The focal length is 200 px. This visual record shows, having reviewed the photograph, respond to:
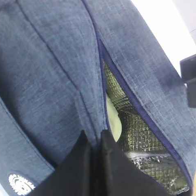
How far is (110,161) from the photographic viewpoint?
83mm

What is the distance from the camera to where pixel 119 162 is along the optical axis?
0.083 meters

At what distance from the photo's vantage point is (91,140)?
0.100 metres

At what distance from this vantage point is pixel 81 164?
81 millimetres

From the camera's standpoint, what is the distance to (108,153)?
9.0cm

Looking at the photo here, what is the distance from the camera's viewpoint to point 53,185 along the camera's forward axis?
0.066 meters

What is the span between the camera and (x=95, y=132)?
0.100 meters

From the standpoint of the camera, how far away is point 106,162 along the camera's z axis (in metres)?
0.084

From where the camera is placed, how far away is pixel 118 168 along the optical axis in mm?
78
